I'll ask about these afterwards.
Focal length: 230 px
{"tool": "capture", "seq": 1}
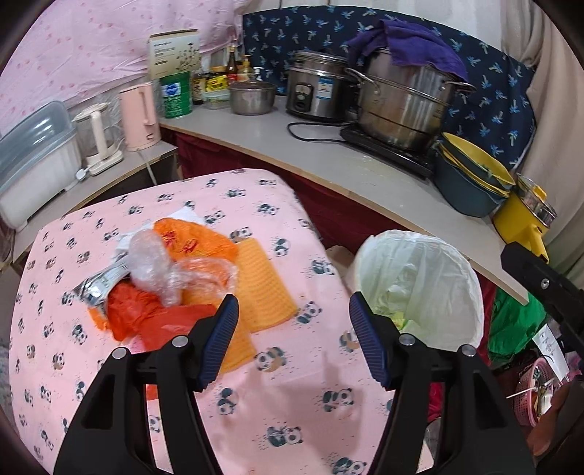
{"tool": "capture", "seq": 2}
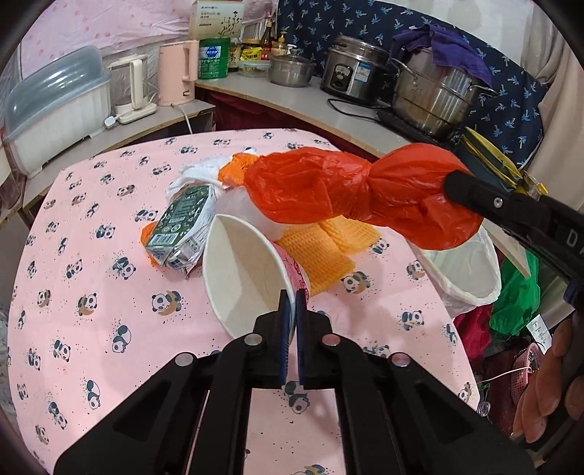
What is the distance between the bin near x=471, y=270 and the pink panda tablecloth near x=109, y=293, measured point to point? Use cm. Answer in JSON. {"answer_cm": 65.3}
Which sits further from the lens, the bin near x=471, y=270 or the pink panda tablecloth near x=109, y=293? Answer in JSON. {"answer": "bin"}
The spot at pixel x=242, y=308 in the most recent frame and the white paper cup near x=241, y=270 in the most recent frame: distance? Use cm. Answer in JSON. {"answer_cm": 2.6}
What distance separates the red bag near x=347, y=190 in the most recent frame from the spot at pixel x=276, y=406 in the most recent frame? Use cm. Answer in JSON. {"answer_cm": 19.0}
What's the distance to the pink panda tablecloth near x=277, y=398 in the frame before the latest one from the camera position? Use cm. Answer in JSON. {"answer_cm": 19.4}
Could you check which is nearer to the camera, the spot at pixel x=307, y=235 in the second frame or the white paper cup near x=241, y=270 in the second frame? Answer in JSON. {"answer": "white paper cup near x=241, y=270 in the second frame"}
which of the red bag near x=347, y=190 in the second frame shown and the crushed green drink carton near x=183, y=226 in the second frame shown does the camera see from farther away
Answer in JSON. {"answer": "crushed green drink carton"}
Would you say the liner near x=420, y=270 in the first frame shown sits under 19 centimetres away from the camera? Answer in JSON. {"answer": false}
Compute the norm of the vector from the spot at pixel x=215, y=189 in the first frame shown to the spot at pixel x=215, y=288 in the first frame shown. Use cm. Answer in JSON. {"answer_cm": 25.5}
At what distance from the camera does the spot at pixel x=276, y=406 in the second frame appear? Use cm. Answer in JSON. {"answer_cm": 16.0}
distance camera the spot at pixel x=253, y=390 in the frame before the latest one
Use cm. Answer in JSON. {"answer_cm": 19.9}
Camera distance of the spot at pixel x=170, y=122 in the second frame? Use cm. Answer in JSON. {"answer_cm": 54.4}
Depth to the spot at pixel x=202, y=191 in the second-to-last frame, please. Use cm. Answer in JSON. {"answer_cm": 42.8}
